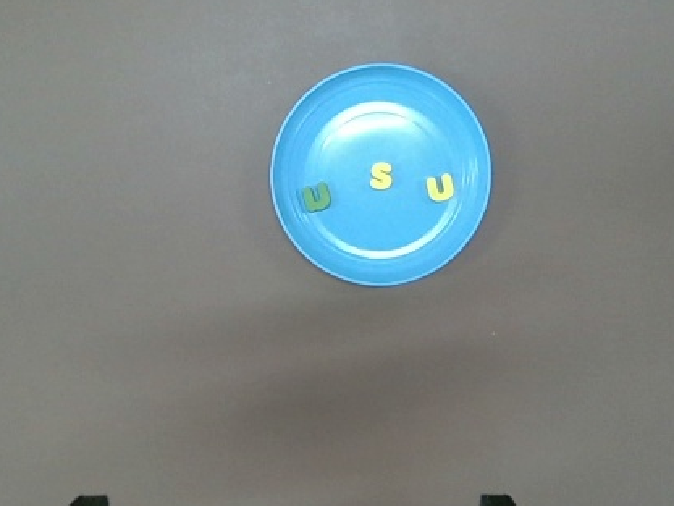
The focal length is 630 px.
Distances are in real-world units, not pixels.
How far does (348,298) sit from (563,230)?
215 millimetres

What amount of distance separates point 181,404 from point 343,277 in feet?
0.685

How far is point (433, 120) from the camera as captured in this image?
0.572 m

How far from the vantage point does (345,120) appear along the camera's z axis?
1.886ft

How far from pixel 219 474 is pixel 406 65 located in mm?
439

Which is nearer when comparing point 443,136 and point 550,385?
point 443,136

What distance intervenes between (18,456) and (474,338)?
0.474 meters

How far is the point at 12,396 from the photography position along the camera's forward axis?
616 millimetres

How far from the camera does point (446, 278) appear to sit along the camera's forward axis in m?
0.602

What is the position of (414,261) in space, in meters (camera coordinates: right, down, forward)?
(0.072, 0.008, 0.583)

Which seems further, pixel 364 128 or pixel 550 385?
pixel 550 385

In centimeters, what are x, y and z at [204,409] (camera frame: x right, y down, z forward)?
(-13.2, 15.6, 61.9)

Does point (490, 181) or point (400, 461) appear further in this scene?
point (400, 461)

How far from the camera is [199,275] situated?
60.0cm

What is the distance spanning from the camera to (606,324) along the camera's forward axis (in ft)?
1.998

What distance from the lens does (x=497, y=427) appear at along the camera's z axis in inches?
24.50

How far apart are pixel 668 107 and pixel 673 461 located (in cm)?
35.3

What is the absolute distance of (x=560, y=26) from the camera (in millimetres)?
570

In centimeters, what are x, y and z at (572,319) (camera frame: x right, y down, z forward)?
(23.0, 6.5, 60.8)

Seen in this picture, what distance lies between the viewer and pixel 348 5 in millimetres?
566

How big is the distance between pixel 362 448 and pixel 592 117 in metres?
0.387
